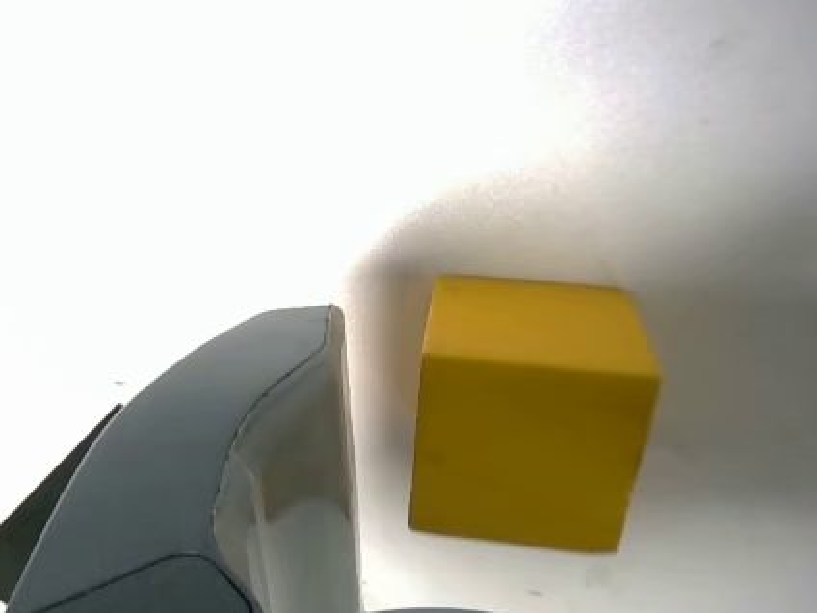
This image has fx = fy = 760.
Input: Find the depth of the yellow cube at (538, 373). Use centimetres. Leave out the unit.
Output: 12.9
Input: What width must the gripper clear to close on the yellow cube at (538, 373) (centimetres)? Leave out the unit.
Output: 4.0
